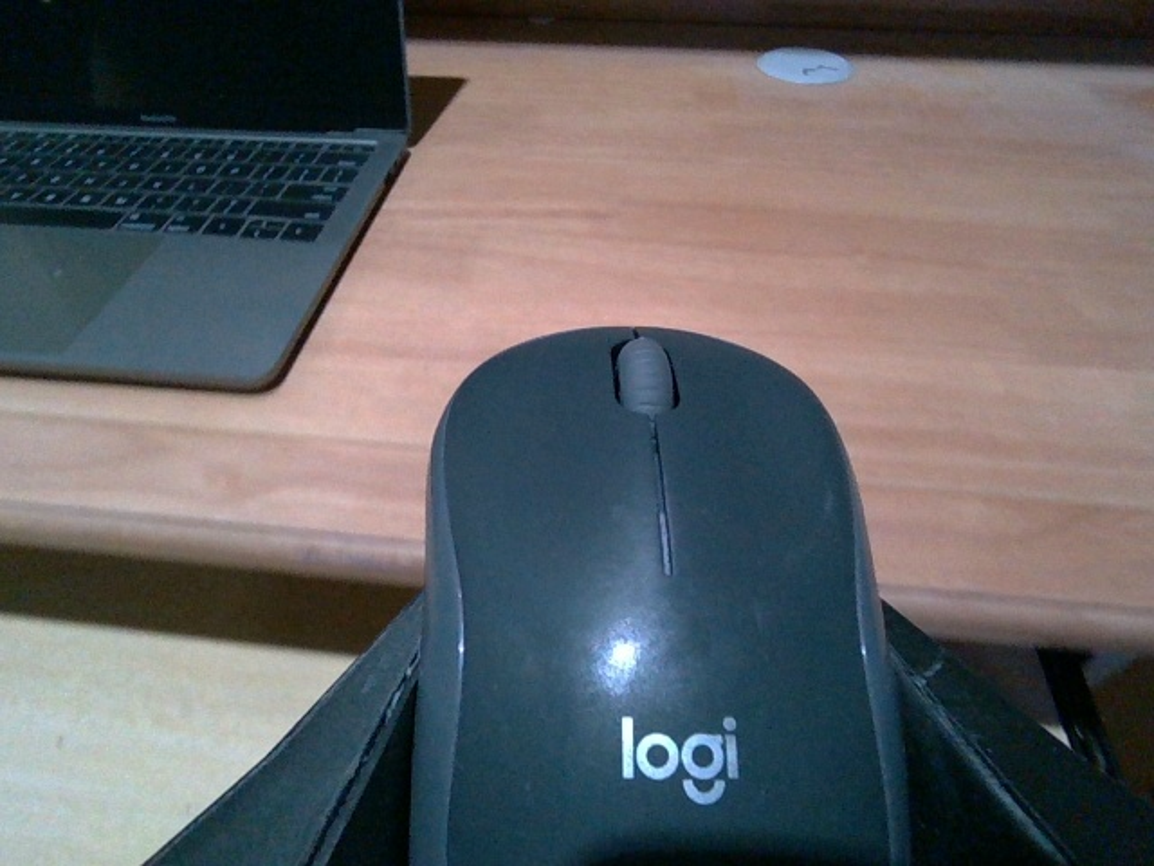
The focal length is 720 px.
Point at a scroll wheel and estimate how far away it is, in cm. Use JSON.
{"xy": [641, 370], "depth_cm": 9.8}
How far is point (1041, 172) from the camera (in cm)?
41.5
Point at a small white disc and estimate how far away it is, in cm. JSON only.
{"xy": [803, 65], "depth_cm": 53.4}
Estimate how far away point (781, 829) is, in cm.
6.5
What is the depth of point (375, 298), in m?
0.32
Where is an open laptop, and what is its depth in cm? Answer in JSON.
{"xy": [163, 217], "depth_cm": 35.1}
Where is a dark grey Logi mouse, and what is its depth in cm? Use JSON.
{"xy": [659, 540], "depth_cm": 8.0}
